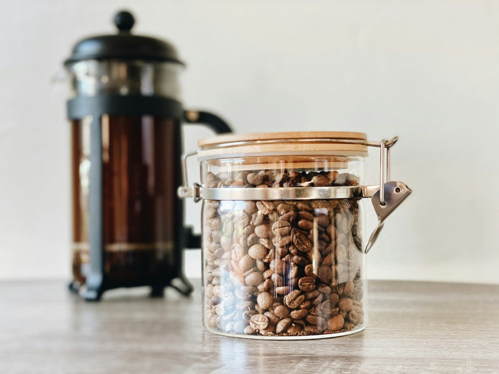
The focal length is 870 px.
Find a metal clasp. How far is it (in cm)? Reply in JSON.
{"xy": [379, 196], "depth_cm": 57.8}
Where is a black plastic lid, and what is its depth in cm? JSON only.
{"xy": [124, 45], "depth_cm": 73.1}
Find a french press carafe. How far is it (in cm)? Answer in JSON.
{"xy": [128, 163], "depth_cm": 73.9}
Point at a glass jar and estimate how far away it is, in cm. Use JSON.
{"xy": [286, 233], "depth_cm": 55.8}
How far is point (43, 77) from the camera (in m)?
0.918
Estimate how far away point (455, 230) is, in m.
0.798
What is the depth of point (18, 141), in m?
0.914
